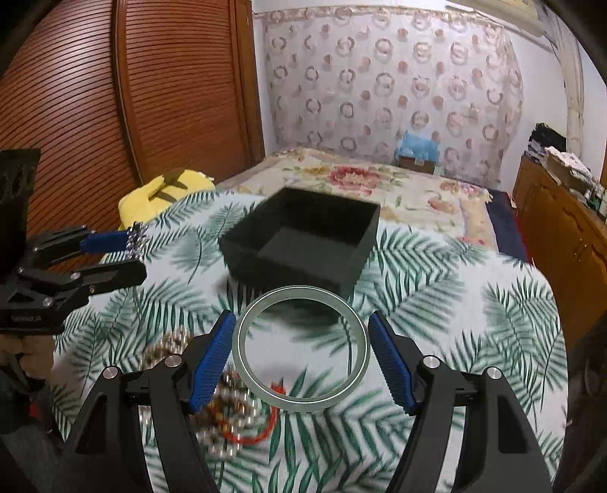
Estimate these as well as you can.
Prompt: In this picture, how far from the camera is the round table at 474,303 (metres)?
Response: approx. 0.199 m

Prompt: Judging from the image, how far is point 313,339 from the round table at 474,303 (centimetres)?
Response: approx. 17.8 cm

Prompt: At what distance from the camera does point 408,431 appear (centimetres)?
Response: approx. 12.3 cm

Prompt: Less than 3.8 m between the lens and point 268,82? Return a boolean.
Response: true

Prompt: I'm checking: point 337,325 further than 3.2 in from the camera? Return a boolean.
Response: true

